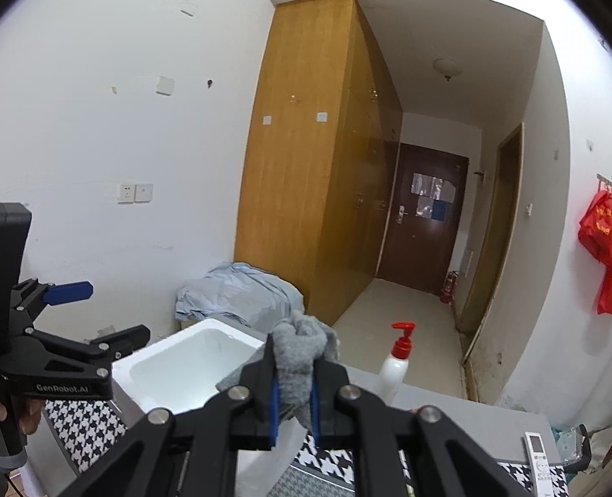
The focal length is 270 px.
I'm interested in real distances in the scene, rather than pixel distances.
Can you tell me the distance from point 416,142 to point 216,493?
4041 mm

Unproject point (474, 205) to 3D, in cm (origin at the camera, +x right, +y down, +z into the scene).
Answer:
(231.1, -64.4, 305.9)

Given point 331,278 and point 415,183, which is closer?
point 331,278

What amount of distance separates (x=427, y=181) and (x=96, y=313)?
12.587ft

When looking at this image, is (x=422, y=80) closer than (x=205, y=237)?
No

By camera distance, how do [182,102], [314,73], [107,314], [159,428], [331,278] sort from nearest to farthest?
[159,428]
[107,314]
[182,102]
[314,73]
[331,278]

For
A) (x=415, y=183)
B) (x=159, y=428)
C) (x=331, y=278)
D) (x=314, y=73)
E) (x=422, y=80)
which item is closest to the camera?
(x=159, y=428)

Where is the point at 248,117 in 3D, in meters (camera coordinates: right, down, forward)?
(-0.352, -0.849, 1.514)

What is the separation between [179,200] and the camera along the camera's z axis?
122.6 cm

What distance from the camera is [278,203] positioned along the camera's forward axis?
5.047ft

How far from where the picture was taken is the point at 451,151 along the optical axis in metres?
3.17

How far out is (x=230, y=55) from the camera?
3.944 feet

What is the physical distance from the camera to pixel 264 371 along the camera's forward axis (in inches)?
3.30

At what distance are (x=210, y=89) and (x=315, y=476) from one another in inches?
62.60

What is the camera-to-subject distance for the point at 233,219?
1.65m

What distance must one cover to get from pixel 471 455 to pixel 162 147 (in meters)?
1.34

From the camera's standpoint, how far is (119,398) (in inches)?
7.31

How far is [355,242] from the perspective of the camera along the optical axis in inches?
89.08

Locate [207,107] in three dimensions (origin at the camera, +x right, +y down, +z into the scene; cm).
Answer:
(-51.4, -77.4, 120.8)

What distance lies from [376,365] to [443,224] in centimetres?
244.9

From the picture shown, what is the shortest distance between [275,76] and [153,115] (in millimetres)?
843

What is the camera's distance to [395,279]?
3738mm

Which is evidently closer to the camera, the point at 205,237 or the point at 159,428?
the point at 159,428
